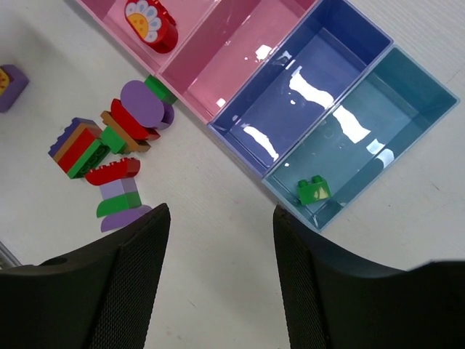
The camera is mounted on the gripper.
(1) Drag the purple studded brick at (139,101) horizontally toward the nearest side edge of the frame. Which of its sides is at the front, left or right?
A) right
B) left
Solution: B)
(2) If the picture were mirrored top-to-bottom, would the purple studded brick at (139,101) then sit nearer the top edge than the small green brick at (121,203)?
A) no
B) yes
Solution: A)
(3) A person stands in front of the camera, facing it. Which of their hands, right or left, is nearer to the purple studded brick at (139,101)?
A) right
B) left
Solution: A)
